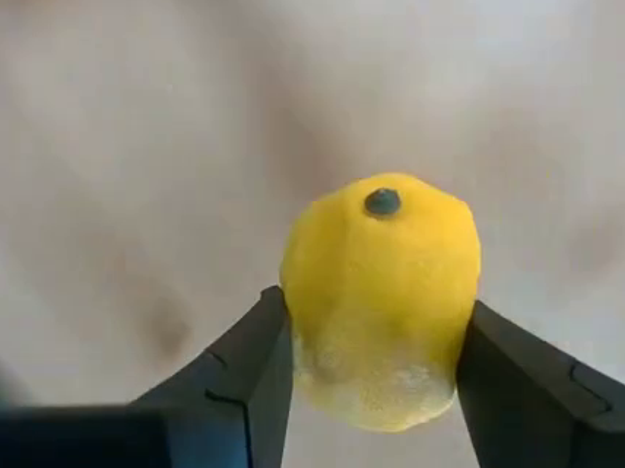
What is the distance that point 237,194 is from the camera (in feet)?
0.583

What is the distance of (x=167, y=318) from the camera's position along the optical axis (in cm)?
19.8

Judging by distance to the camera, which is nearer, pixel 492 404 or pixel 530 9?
pixel 492 404

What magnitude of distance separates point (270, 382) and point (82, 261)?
0.148 m

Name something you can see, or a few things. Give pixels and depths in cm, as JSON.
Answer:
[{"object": "yellow lemon", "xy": [380, 302], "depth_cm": 9.2}]

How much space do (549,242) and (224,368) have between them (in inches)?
5.68

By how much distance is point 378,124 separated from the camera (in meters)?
0.164

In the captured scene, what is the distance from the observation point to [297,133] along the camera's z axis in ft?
0.552

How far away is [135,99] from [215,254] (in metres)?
0.063

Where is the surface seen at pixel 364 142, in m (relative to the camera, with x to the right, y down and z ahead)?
(0.018, -0.032, 0.167)

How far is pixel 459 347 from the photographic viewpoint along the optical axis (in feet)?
0.305

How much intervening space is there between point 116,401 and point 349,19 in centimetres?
18.6

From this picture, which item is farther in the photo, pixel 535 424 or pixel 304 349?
pixel 304 349

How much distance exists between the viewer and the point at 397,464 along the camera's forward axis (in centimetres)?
21.2

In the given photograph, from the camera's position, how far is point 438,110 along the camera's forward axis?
0.161 metres

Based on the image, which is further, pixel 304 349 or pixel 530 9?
pixel 530 9

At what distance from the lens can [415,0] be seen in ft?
0.494

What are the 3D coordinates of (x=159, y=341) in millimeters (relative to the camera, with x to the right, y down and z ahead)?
(-64, 45, 202)
